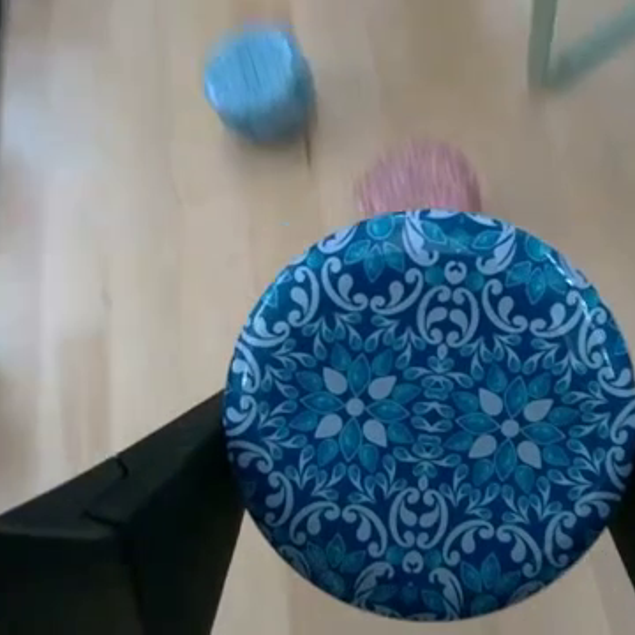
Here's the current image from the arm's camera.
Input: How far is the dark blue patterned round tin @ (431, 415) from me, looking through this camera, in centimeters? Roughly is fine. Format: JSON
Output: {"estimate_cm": 8}
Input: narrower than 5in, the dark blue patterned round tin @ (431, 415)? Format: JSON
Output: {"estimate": true}
